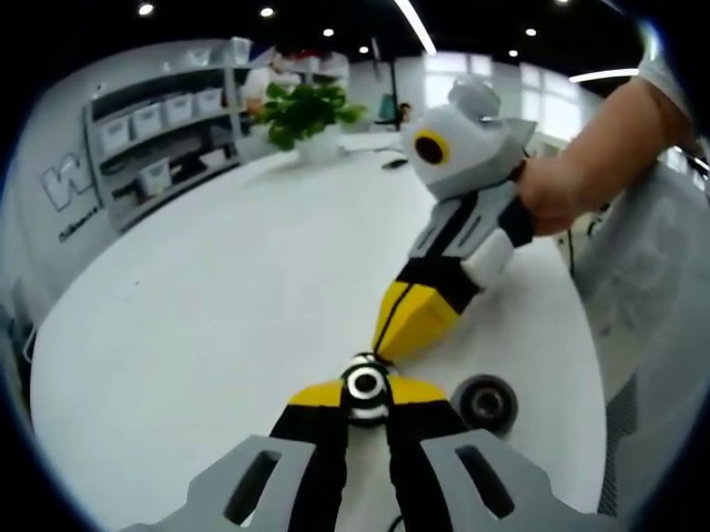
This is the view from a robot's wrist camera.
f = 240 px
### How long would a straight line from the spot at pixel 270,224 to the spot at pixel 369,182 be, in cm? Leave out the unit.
23.4

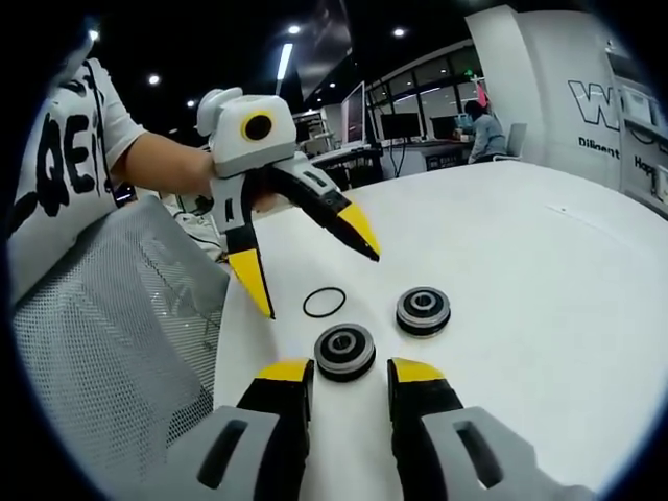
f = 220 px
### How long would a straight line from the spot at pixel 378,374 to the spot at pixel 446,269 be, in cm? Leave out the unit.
13.4

